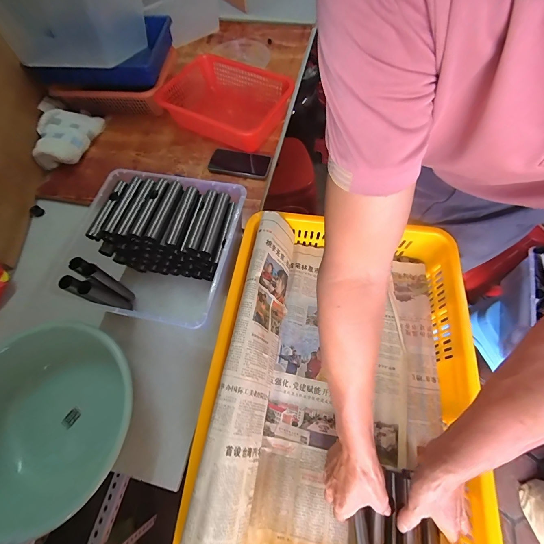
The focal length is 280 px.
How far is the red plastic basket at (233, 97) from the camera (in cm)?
79.6
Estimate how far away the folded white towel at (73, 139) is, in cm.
77.1
